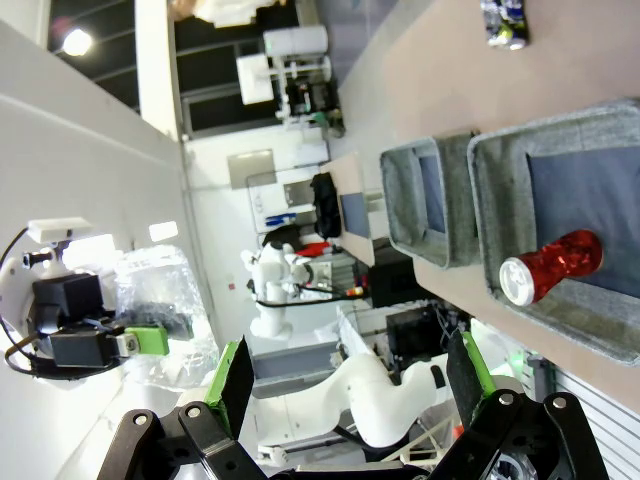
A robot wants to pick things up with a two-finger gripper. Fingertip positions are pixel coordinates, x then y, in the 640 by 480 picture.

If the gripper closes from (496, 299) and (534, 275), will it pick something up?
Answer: No

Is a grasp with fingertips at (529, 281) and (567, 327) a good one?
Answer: No

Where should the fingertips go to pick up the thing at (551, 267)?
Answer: [[531, 309], [537, 240]]

